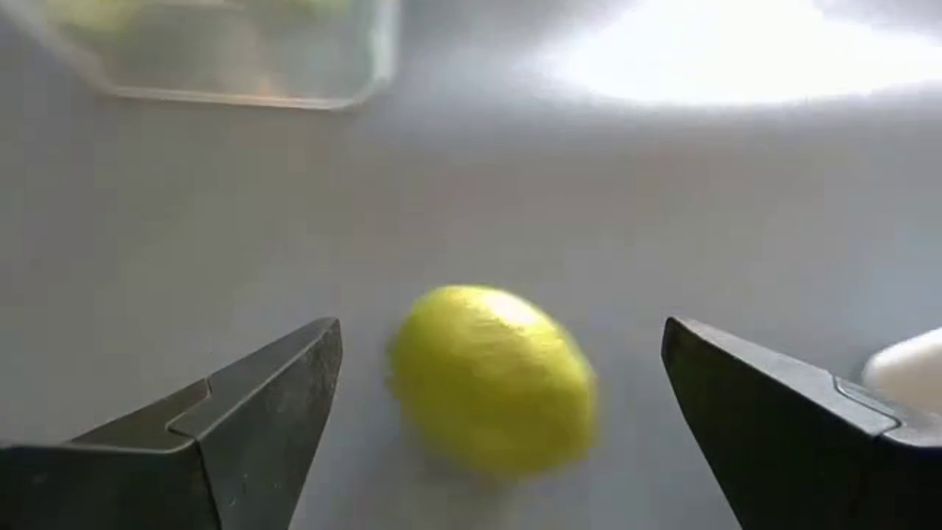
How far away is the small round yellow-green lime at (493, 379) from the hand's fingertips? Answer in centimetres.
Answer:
1.9
